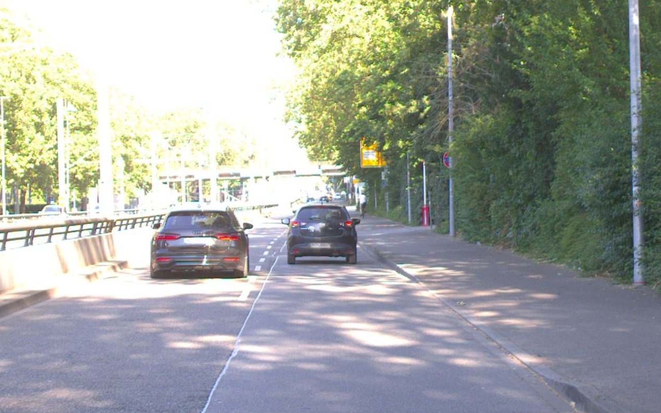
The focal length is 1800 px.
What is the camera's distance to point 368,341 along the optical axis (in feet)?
66.0

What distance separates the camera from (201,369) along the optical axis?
1683 centimetres

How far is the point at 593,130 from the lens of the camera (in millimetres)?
33618

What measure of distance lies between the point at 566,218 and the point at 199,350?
62.2 feet

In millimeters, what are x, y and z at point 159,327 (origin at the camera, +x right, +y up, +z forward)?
(-2089, -1467, 21966)

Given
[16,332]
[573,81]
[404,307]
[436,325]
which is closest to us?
[16,332]

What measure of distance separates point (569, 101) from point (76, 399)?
67.7 feet

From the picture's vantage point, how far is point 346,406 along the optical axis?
13.8 meters

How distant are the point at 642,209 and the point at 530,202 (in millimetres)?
17027

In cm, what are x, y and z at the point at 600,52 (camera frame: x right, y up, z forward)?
(463, 262, 3080)

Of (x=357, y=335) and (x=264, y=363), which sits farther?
(x=357, y=335)

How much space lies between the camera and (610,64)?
3067cm

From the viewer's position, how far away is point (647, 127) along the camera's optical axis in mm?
26398

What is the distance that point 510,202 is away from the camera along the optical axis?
4775cm

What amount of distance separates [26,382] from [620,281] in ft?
49.5

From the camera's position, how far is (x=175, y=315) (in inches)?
950

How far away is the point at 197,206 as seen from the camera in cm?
3502

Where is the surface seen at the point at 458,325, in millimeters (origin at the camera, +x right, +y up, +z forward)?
(1617, -1493, 22755)

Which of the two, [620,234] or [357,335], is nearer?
[357,335]

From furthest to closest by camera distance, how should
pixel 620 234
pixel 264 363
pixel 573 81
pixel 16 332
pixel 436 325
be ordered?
pixel 573 81, pixel 620 234, pixel 436 325, pixel 16 332, pixel 264 363

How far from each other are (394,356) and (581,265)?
1560 cm

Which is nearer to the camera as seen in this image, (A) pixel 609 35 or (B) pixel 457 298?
(B) pixel 457 298

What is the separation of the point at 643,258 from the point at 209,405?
1589 centimetres
